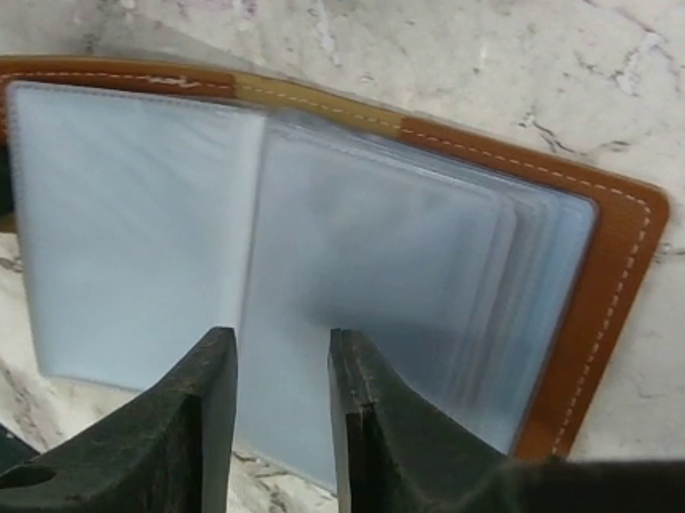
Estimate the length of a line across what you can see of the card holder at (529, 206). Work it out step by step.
Physical span: about 14.4 cm
Edges: (18, 198), (605, 366)
Span in pixels = sqrt((605 - 18)^2 + (366 - 198)^2) = 611 px
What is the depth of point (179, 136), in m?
0.158
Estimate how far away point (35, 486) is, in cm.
6.8
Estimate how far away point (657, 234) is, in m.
0.139
